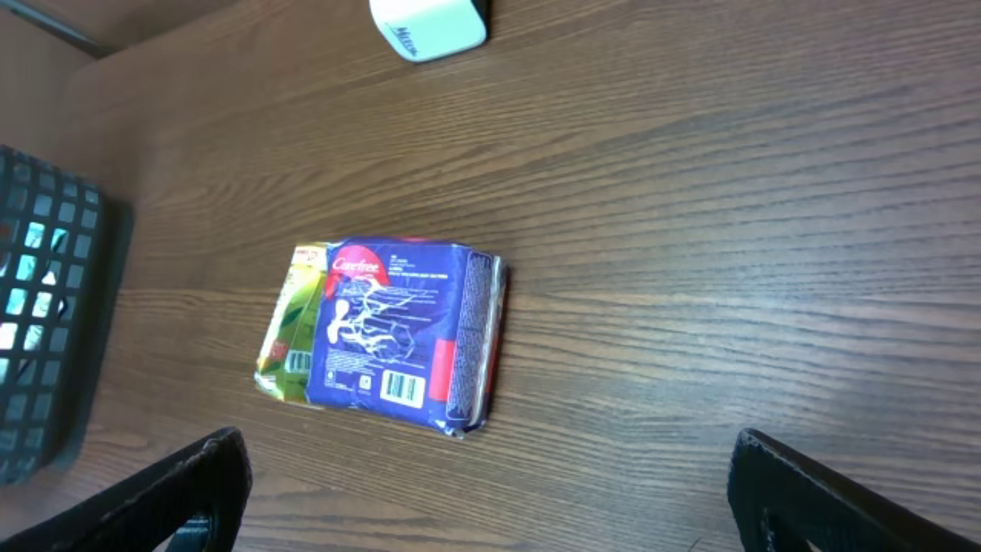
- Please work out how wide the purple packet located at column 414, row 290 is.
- 0.132 metres
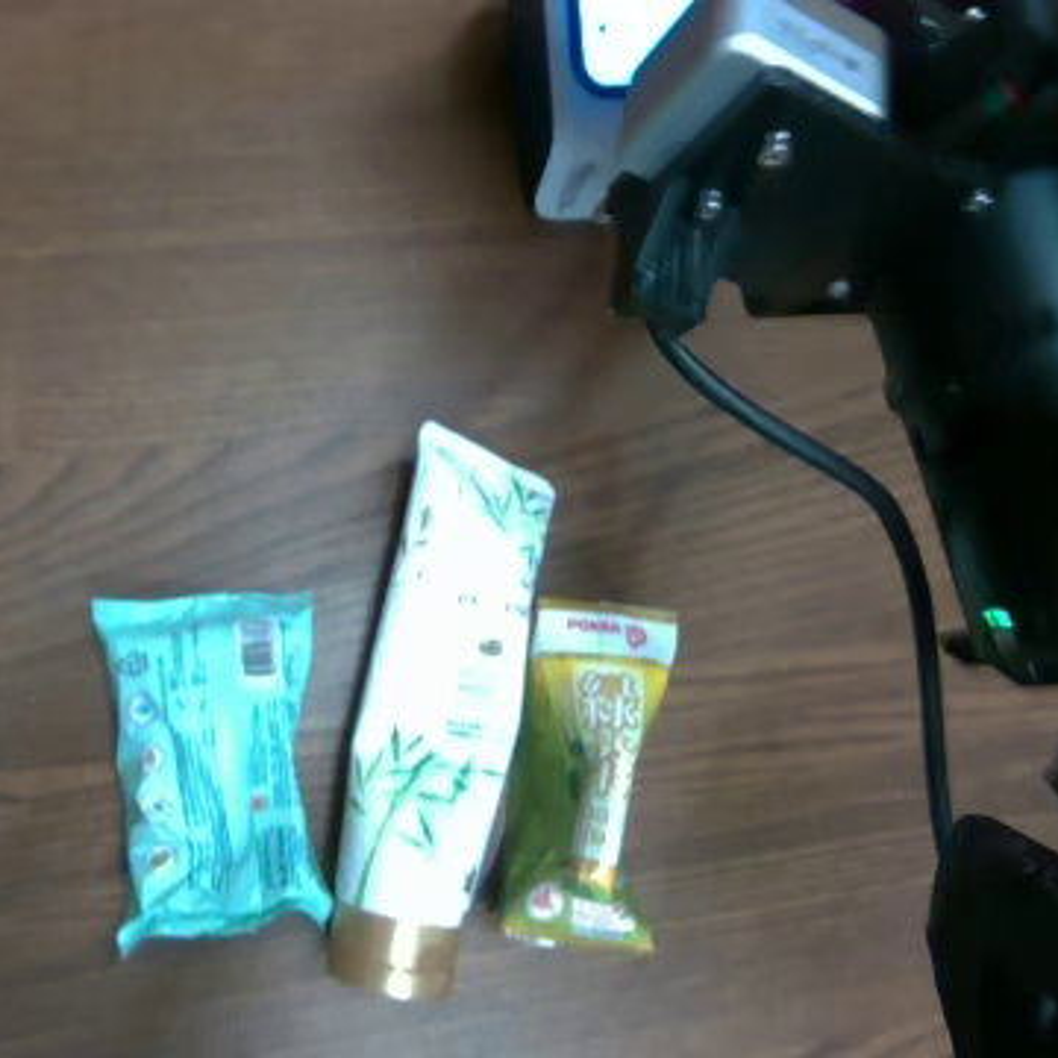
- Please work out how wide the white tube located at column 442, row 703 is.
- 0.061 metres
